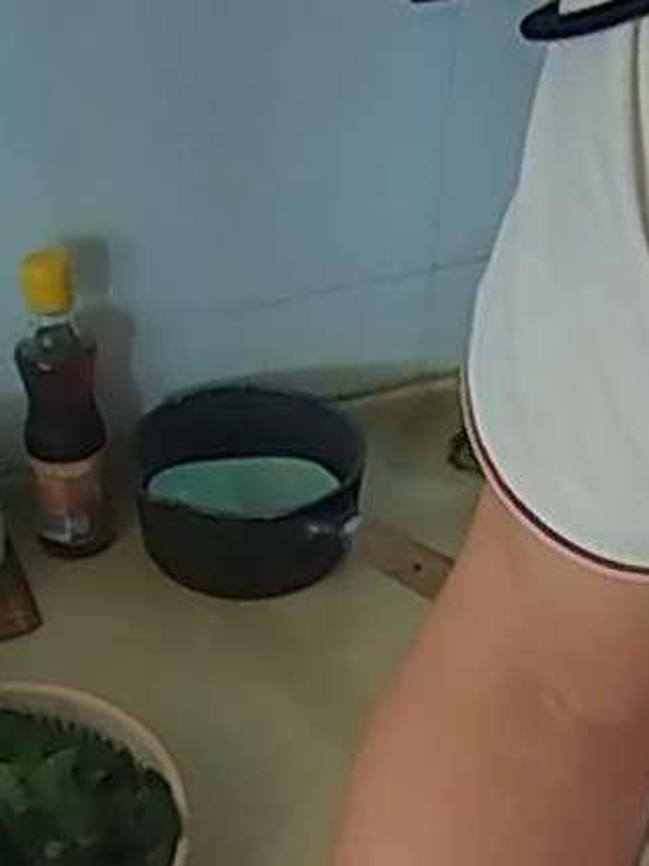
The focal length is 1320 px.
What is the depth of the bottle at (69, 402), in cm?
91.1
